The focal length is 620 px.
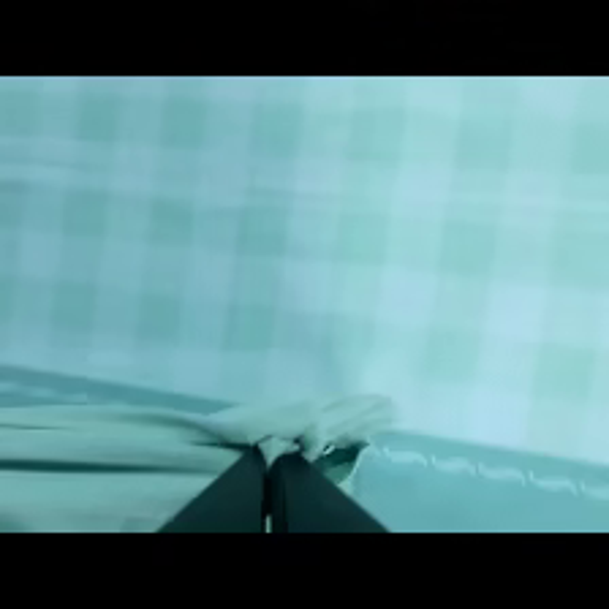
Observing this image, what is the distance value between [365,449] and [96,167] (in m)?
0.324

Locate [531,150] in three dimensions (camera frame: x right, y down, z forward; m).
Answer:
(0.196, -0.140, 0.461)

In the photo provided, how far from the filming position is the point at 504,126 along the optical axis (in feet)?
1.524

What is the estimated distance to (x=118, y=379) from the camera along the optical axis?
0.530 metres

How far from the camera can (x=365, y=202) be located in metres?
0.487

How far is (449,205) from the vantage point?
0.476m

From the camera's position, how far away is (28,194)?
1.779ft

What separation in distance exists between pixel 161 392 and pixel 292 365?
113mm

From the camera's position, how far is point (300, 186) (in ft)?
1.632

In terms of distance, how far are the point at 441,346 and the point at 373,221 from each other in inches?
4.33

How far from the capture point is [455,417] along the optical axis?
473 millimetres

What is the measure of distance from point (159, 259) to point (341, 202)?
157 millimetres

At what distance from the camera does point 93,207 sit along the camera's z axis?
53.0 centimetres

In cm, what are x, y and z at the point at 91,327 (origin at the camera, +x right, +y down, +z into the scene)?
(-14.9, -1.1, 53.3)

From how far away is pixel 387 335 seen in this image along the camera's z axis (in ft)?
1.588

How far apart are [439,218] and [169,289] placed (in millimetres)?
222

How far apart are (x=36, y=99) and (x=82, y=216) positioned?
0.112 meters

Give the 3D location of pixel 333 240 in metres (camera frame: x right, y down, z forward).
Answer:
(0.054, -0.078, 0.491)
